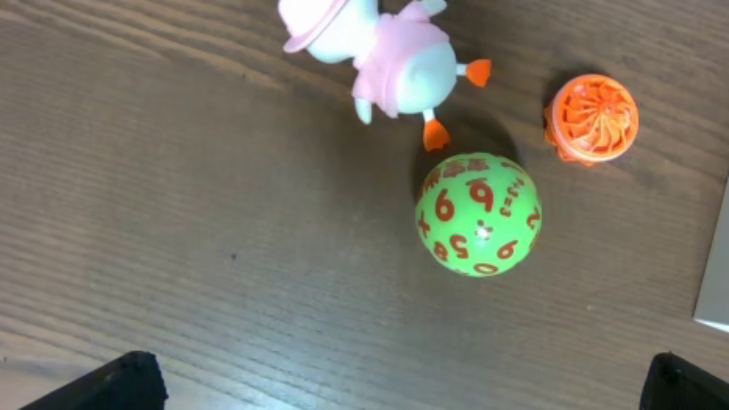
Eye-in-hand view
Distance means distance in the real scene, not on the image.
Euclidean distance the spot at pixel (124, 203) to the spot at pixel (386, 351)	17.6 cm
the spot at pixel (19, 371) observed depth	29.1 cm
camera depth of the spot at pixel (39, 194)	30.3 cm
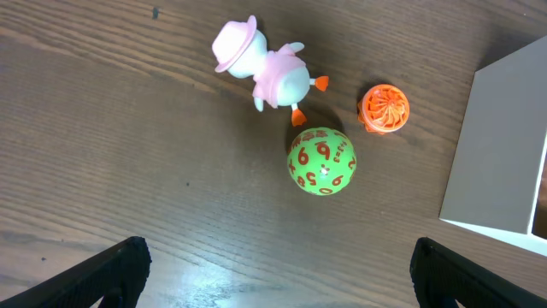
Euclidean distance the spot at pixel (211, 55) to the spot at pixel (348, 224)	24.3 cm
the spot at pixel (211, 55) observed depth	31.5 cm
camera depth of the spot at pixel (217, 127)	30.5 cm
